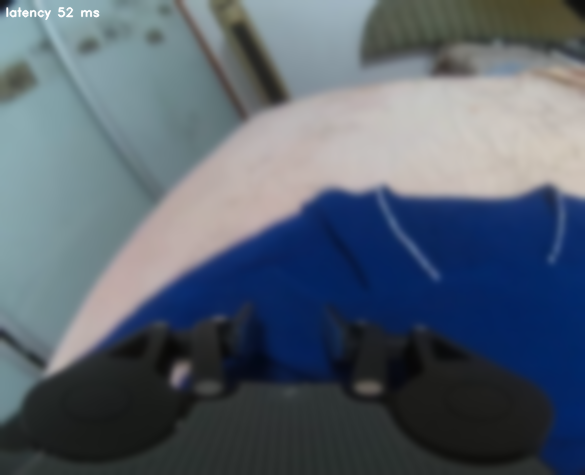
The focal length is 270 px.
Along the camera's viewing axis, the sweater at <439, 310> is 15.3 cm out.
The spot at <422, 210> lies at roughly 22.8 cm from the camera.
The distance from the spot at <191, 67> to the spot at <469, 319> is 146.6 cm.
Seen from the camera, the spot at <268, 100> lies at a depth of 111.0 cm.
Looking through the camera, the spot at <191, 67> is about 108.9 cm away.
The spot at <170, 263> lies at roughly 34.2 cm from the camera.
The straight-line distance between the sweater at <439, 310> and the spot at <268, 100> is 120.0 cm.
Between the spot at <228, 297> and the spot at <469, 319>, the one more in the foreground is the spot at <469, 319>.
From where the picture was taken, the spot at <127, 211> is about 84.5 cm away.
